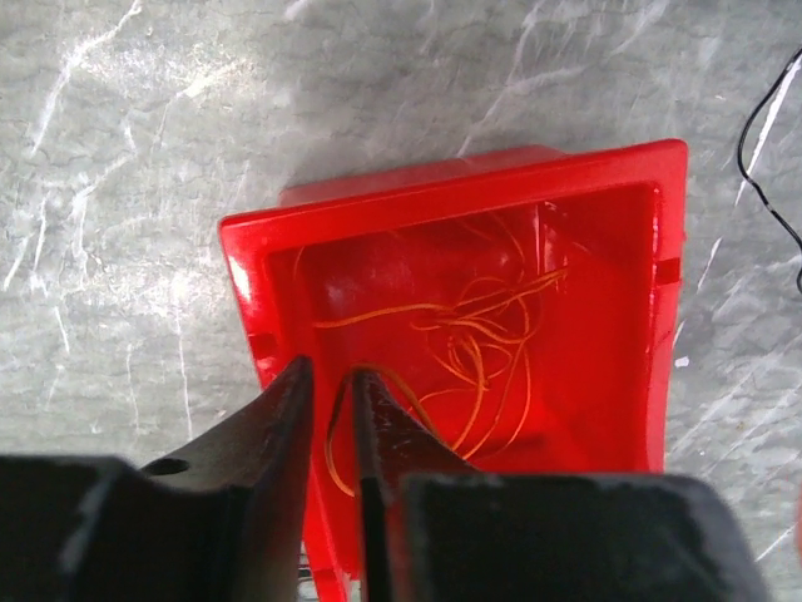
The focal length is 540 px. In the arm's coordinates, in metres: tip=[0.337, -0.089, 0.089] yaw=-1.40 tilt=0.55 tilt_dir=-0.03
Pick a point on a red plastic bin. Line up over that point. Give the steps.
Red plastic bin: pixel (381, 269)
Spot straight below the gripper: (319, 284)
Offset right in the image ~ 0.024 m
Offset up in the image ~ 0.006 m
Image right, in the arm's axes = (cos(yaw), sin(yaw)) = (cos(-1.40), sin(-1.40)) = (0.170, -0.985)
Image up, in the arm's axes = (-sin(yaw), cos(yaw)) = (0.985, 0.170)
Move = offset right * image right + offset up * image up = 0.024 * (0.170, -0.985) + 0.006 * (0.985, 0.170) = (0.010, -0.023) m
New position = tip + move = (0.337, -0.089) + (0.010, -0.023) = (0.347, -0.112) m
Length of the move = sqrt(0.010**2 + (-0.023)**2) = 0.025 m
Lined up already (within 0.02 m)? 0.025 >= 0.02, so no
